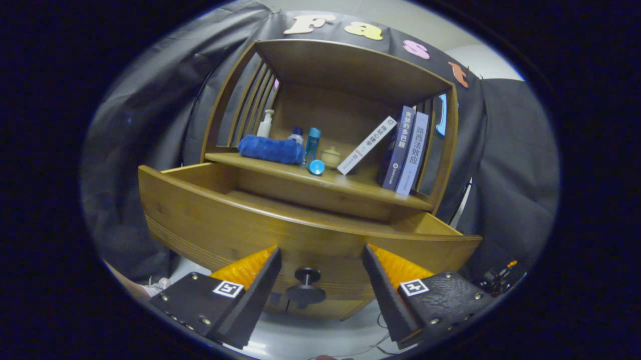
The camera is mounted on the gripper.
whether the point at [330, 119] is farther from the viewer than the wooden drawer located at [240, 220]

yes

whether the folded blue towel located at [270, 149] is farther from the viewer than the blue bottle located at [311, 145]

no

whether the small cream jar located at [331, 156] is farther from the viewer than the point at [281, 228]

yes

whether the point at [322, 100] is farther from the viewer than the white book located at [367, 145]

yes

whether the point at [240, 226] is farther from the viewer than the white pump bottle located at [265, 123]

no

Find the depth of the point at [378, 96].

approximately 532 millimeters

